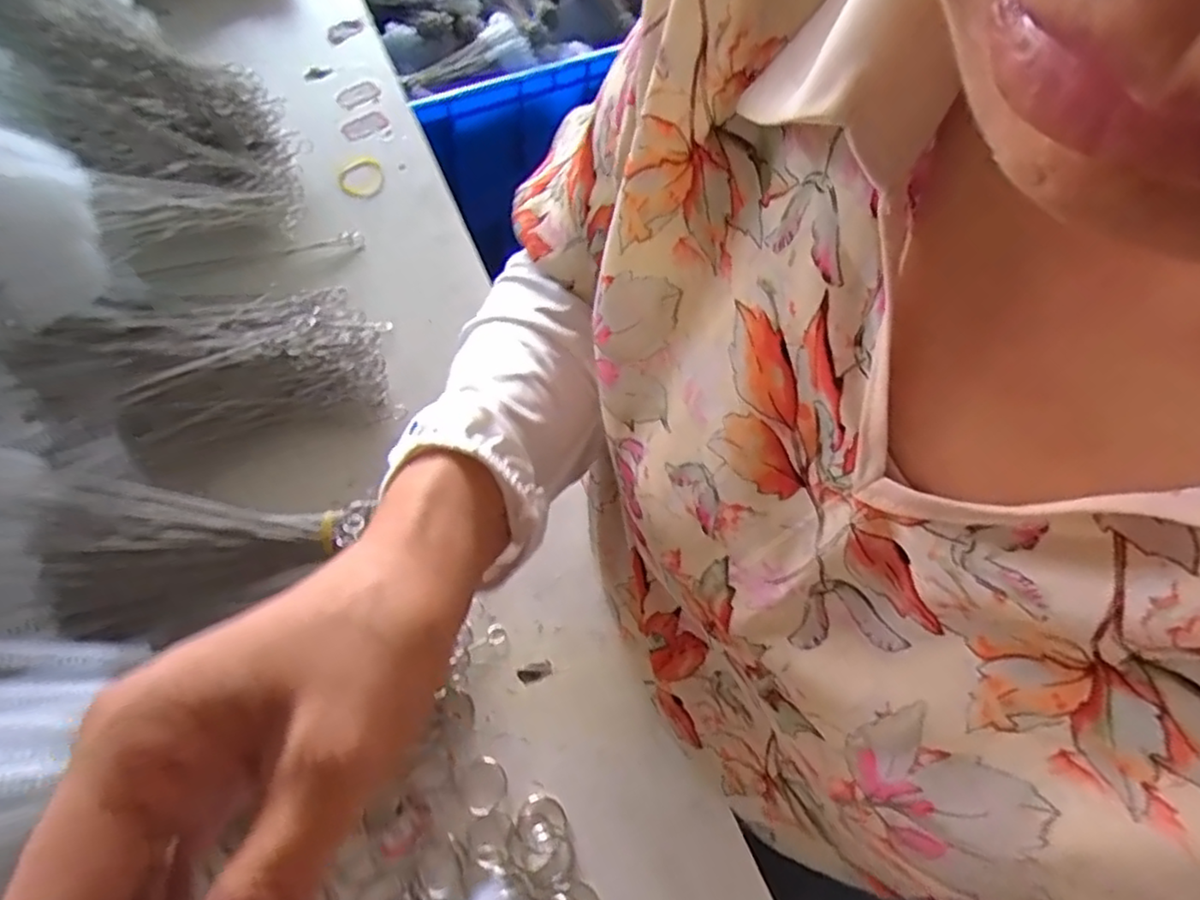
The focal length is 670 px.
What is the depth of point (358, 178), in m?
0.533
